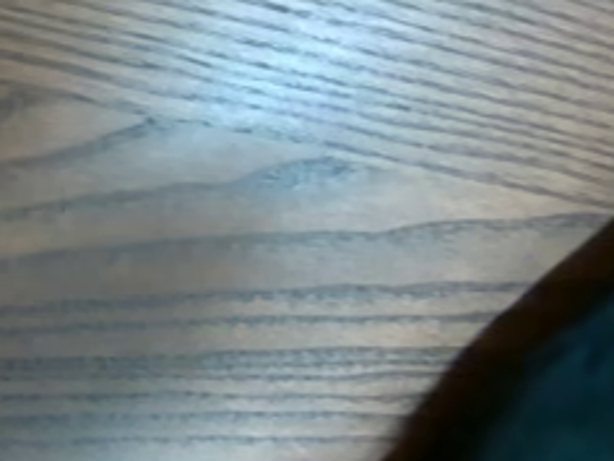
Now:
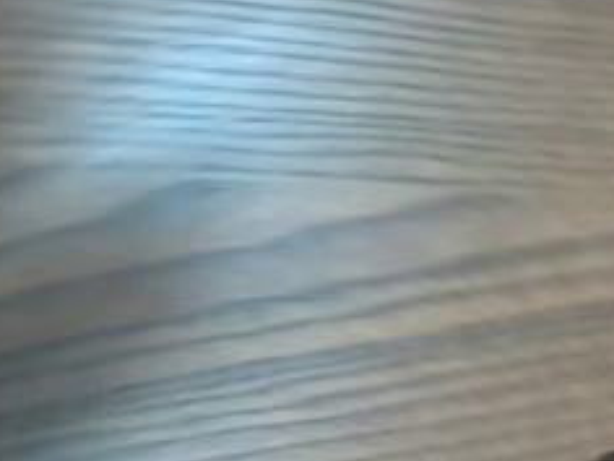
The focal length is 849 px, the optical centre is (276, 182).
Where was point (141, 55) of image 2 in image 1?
[292, 24]
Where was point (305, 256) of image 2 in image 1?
[423, 251]
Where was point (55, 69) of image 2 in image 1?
[209, 24]
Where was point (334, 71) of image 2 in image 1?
[483, 70]
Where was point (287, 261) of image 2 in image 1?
[404, 253]
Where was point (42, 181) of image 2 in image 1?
[182, 133]
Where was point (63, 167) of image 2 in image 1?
[204, 123]
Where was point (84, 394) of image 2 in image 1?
[185, 350]
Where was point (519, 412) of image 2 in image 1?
hidden
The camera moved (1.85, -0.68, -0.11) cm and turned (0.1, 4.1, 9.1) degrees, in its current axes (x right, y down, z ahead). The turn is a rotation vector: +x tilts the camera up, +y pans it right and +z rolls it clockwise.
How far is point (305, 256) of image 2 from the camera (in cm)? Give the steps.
In image 1: (423, 251)
Lens distortion: small
Corrected for the turn = (423, 251) rotated by (-0.1, -4.1, -9.1) degrees = (370, 233)
Shift in x = 370 − 305 = 65 px
Pixels from centre = 370 − 276 = 94 px
Depth = (focal length × move right − pixels from centre × move ahead) / shift = (849 × 1.85 − 94 × (-0.11)) / 65 = (1570.65 − (-10.34)) / 65 = 1580.99 / 65 = 24.3 cm
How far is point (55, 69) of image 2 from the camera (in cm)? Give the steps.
In image 1: (209, 24)
Lens distortion: small
Corrected for the turn = (209, 24) rotated by (-0.1, -4.1, -9.1) degrees = (123, 42)
Shift in x = 123 − 55 = 68 px
Pixels from centre = 123 − 276 = -153 px
Depth = (focal length × move right − pixels from centre × move ahead) / shift = (849 × 1.85 − (-153) × (-0.11)) / 68 = (1570.65 − 16.83) / 68 = 1553.82 / 68 = 22.9 cm
